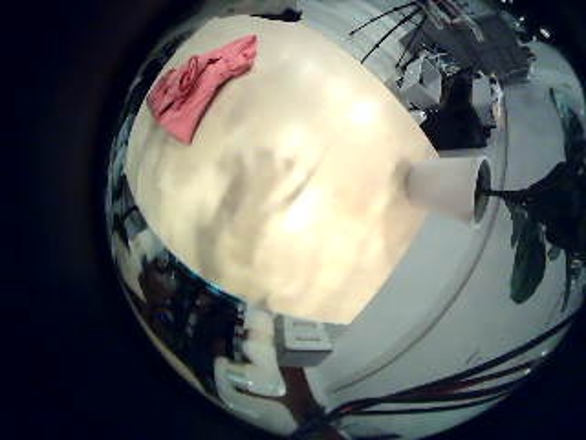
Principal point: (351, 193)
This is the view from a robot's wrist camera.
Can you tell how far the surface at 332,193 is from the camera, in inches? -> 13.0 in
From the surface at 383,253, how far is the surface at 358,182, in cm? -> 25.5 cm
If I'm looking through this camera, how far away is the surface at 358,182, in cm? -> 35.1 cm
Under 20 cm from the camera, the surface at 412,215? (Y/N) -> N
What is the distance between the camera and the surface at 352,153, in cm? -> 33.4 cm
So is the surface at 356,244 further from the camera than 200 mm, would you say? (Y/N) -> Y
